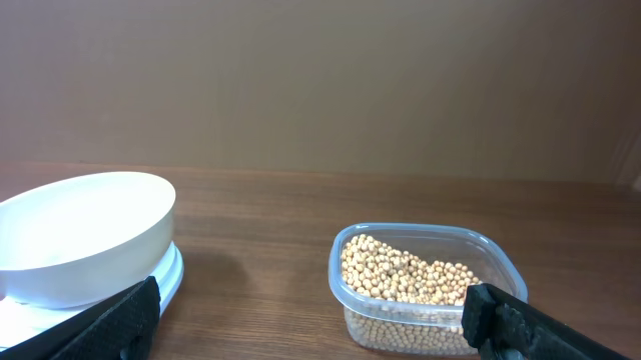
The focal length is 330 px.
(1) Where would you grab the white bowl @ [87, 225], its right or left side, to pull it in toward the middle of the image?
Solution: Right
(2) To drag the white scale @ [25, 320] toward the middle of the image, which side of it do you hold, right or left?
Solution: Right
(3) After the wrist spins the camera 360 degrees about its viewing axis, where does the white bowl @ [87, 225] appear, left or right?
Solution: Left
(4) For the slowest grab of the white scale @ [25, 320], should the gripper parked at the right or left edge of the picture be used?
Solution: Right
